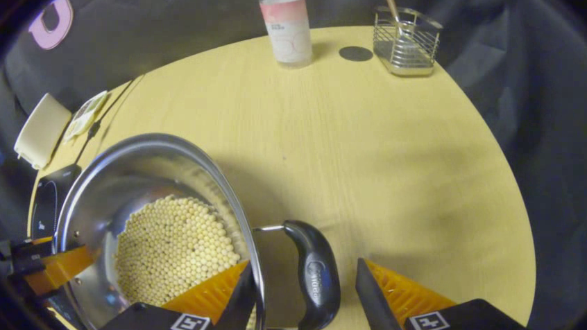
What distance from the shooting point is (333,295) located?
0.337ft

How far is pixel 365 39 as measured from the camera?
355mm

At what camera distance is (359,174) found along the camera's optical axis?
0.693 feet

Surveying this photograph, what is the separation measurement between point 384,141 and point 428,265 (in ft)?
0.497

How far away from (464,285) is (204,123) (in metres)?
0.369

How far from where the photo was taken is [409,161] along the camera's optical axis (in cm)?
21.0

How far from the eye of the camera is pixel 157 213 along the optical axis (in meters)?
0.209

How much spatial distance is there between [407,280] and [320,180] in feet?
0.438

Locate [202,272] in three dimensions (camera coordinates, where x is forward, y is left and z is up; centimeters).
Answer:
(17.2, 8.7, -11.1)

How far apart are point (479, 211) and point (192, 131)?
14.24 inches

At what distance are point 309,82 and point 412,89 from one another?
148 millimetres

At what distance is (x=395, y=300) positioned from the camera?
0.083 m

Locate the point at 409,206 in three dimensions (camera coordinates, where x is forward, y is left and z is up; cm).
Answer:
(18.6, -10.9, -4.3)

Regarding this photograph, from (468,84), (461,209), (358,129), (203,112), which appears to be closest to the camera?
(461,209)

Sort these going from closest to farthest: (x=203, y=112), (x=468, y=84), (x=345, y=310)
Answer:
(x=345, y=310) → (x=203, y=112) → (x=468, y=84)

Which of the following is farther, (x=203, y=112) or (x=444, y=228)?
(x=203, y=112)

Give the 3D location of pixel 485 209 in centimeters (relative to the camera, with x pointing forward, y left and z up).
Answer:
(16.6, -20.2, -5.1)

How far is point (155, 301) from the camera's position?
15.6 centimetres

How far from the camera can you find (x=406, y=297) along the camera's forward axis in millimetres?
84

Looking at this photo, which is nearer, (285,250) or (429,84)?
(285,250)

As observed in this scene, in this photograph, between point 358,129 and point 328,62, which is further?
point 328,62

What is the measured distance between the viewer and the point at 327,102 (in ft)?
0.879

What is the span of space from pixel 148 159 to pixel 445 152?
1.027ft
